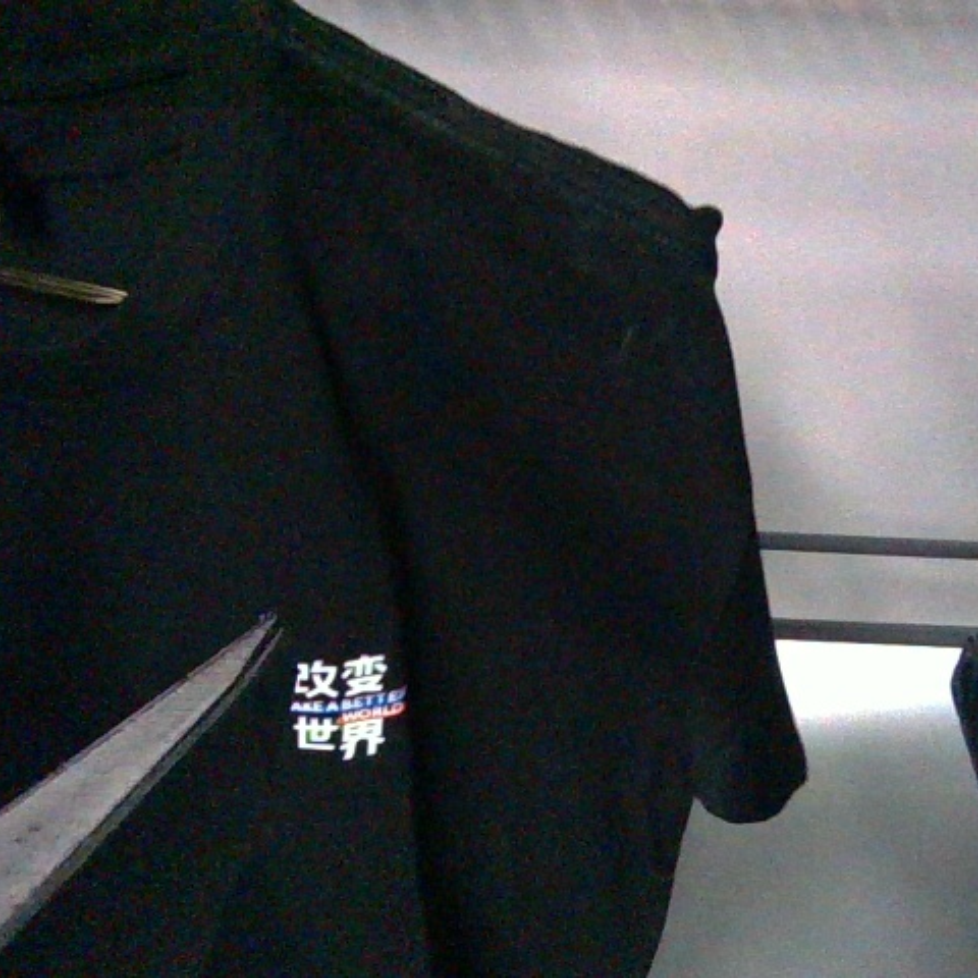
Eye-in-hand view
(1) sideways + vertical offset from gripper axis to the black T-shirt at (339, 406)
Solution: 2.7 inches left, 1.0 inches down
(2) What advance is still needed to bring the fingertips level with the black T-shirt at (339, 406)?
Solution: 5.3 inches
